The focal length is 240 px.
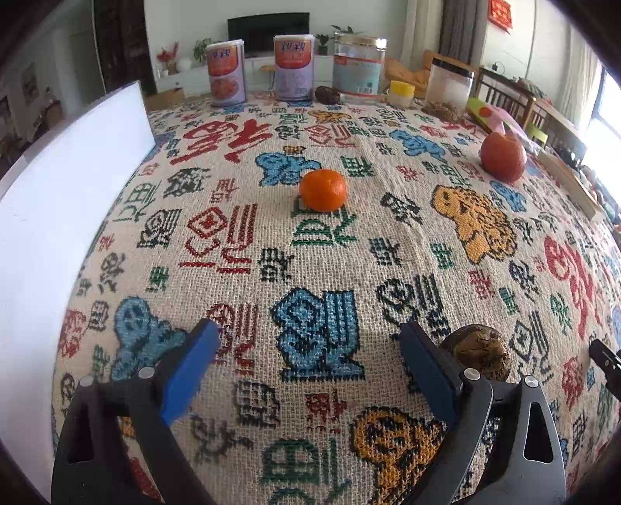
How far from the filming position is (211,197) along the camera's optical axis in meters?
0.179

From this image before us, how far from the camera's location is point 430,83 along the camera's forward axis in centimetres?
31.8

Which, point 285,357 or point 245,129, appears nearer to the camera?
point 285,357

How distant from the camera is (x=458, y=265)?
0.141m

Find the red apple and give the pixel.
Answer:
(503, 157)

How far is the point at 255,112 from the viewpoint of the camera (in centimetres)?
30.4

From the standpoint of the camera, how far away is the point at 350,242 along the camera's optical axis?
15.2 cm

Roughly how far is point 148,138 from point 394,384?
0.355 meters

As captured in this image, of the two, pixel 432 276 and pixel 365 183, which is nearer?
pixel 432 276

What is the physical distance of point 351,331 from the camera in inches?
4.57

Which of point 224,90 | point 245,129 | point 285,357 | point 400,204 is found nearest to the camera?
point 285,357

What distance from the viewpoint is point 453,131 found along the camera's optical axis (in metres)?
0.305

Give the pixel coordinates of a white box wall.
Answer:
[58, 218]

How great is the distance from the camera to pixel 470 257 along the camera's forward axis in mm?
145

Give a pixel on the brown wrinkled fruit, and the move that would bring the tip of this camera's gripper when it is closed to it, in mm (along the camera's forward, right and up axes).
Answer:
(481, 356), offset (-52, 77, -9)

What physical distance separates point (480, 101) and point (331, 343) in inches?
21.65

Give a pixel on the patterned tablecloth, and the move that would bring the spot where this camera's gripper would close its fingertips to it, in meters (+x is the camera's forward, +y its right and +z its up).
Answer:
[241, 241], offset (0.021, -0.043, 0.045)

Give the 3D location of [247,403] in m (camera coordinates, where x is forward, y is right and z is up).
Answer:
(0.093, -0.028, -0.067)

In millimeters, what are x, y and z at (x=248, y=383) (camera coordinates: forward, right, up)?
(99, -28, -59)

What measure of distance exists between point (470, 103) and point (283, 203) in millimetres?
485

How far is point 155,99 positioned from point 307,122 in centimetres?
263.7

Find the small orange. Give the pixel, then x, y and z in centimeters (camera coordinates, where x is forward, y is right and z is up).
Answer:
[323, 190], at (15.3, 1.1, 4.4)
